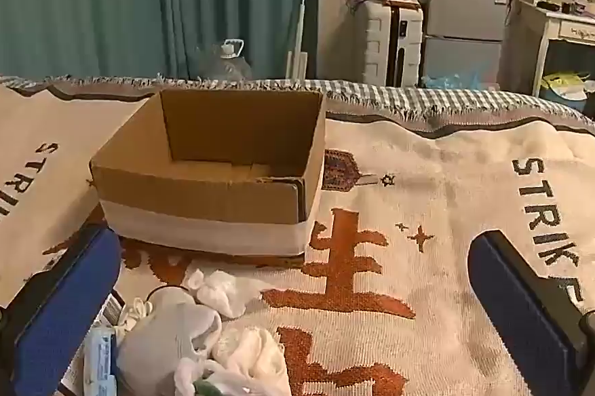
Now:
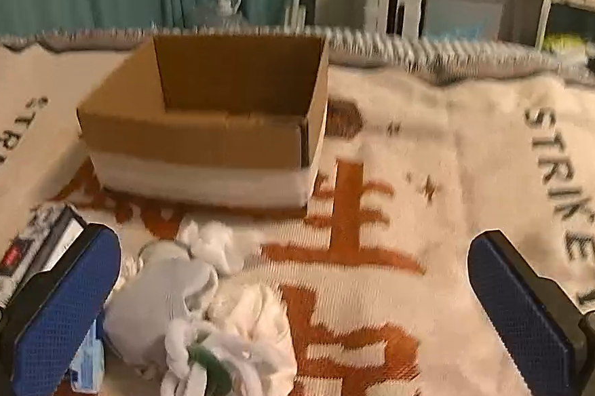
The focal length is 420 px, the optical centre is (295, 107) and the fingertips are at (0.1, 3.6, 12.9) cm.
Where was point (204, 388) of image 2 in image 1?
out of view
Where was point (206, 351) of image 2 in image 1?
[210, 387]
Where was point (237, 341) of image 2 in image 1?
[239, 378]
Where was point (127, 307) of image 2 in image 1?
[139, 348]
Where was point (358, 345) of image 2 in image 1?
[349, 383]
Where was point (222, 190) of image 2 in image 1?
[225, 240]
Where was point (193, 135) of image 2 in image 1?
[198, 188]
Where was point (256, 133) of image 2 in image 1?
[256, 187]
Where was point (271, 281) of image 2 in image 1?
[270, 324]
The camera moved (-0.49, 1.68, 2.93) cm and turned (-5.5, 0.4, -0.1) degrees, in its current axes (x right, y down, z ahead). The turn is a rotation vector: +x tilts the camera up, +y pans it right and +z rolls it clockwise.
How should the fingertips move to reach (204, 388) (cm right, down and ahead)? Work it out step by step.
Same point in image 1: out of view, so can't triangulate
Estimated depth ~ 20.8 cm
Right of the camera ~ -5.5 cm
Down from the camera ~ 17.0 cm
From the fingertips = (right, down, depth) - fingertips = (-5.5, 17.0, 20.8) - (0.1, 3.6, 12.9) = (-5.6, 13.4, 7.9) cm
Would closing now pinch that exact spot? no
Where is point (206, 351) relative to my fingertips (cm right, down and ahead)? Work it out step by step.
Same point in image 1: (210, 387)
Lens distortion: too large to triangulate
Estimated depth ~ 21.4 cm
Right of the camera ~ -5.3 cm
Down from the camera ~ 14.4 cm
From the fingertips = (right, down, depth) - fingertips = (-5.3, 14.4, 21.4) - (0.1, 3.6, 12.9) = (-5.4, 10.8, 8.5) cm
Would closing now pinch that exact spot? no
